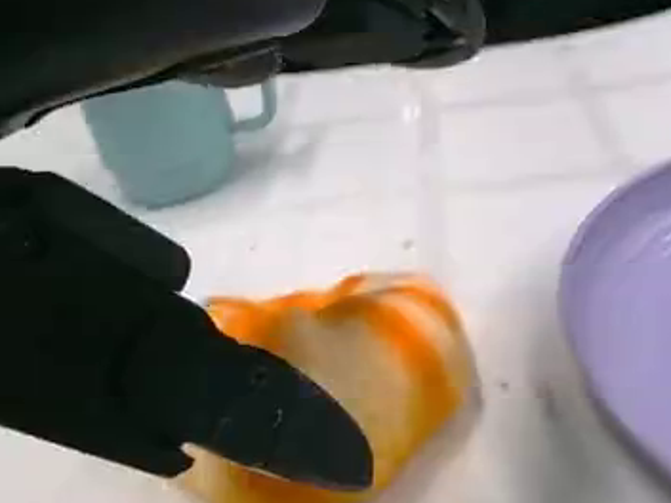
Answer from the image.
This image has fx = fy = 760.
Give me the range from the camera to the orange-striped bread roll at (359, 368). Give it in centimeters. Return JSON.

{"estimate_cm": 21.0}

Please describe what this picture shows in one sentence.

The picture shows black gripper parts above a white, tile-patterned surface that holds a blurred orange and pale item, a light blue-green mug and part of a purple dish.

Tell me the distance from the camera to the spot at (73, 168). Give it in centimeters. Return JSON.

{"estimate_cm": 47.2}

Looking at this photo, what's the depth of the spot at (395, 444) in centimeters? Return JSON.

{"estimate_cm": 22.0}

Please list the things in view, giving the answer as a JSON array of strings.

["black gripper", "light blue-green mug", "orange and pale item", "purple dish", "white tile-patterned surface"]

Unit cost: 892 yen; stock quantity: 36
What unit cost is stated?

The stated unit cost is 892 yen.

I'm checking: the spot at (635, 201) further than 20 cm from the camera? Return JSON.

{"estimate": true}

